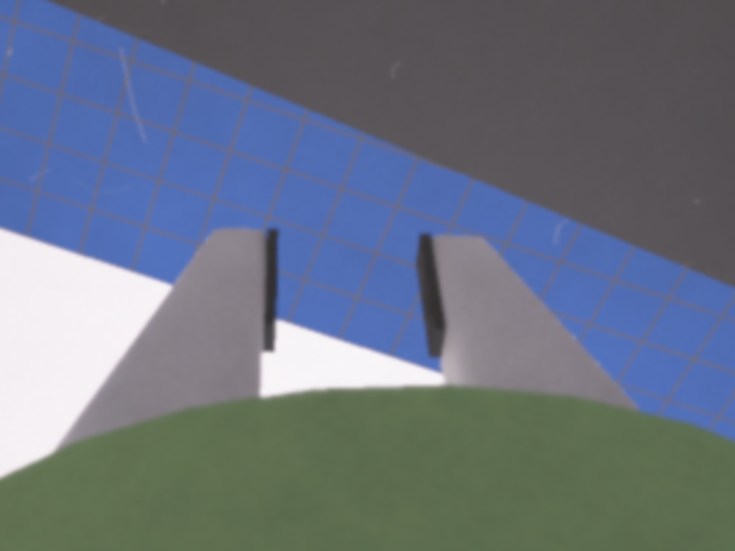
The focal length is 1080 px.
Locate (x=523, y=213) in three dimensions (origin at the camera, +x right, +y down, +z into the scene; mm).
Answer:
(45, -18, 315)

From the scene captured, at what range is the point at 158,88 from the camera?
298 mm

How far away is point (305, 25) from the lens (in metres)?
0.286

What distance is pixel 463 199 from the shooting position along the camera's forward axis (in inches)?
12.33

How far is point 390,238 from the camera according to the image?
1.054 ft

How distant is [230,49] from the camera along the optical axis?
29.0cm

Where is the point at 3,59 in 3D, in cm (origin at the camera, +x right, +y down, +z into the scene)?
(-10.3, -6.1, 29.4)

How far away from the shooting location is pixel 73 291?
1.089 meters

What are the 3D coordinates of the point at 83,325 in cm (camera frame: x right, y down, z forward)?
(-29.6, 5.2, 111.2)

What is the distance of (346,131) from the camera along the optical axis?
0.303 meters

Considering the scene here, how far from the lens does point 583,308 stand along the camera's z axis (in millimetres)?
332

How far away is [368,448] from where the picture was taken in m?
0.057
